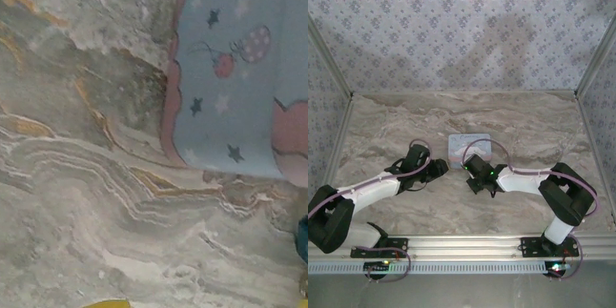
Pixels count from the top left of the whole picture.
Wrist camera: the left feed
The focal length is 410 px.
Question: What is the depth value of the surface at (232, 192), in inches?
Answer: 7.1 inches

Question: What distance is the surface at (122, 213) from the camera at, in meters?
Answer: 0.152 meters

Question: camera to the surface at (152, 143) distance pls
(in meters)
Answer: 0.158 meters

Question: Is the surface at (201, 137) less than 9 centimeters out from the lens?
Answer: no

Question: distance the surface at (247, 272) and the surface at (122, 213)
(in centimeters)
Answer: 7.3 centimeters

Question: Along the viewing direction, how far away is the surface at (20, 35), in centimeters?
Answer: 13.2 centimeters

